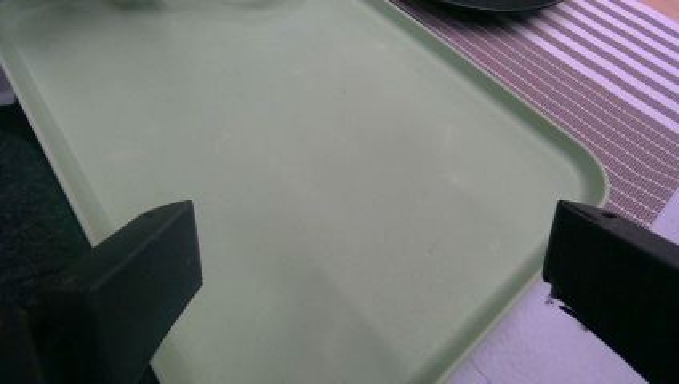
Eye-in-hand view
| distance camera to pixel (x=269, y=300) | 17.3 centimeters |
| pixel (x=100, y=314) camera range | 5.4 centimeters |
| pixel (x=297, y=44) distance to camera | 27.1 centimeters |
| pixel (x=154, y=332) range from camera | 7.0 centimeters |
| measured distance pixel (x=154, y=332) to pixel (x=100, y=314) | 1.8 centimeters |
